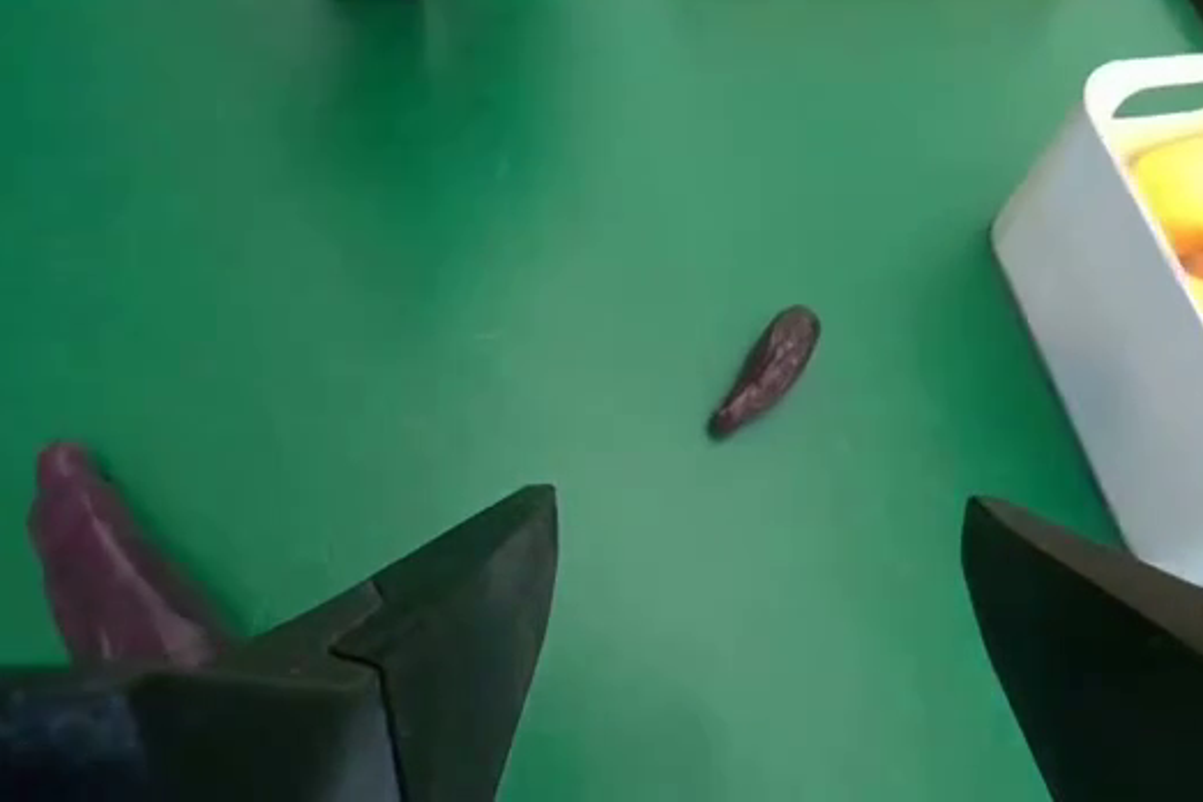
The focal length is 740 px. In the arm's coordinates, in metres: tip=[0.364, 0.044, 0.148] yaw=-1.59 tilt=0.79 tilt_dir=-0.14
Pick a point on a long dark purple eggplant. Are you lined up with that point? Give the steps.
Long dark purple eggplant: pixel (780, 353)
Where the gripper would land, going straight down: (677, 630)
Gap right in the image ≈ 0.035 m
Gap up in the image ≈ 0.097 m
Image right, in the arm's axes = (cos(yaw), sin(yaw)) = (cos(-1.59), sin(-1.59)) = (-0.019, -1.000)
Image up, in the arm's axes = (-sin(yaw), cos(yaw)) = (1.000, -0.019)
Move = gap right × image right + gap up × image up = 0.035 × (-0.019, -1.000) + 0.097 × (1.000, -0.019) = (0.096, -0.037) m
New position = tip + move = (0.364, 0.044) + (0.096, -0.037) = (0.460, 0.007) m
Length of the move = √(0.096² + (-0.037)²) = 0.103 m
Lined up (within 0.02 m)? 0.103 ≥ 0.02, so no
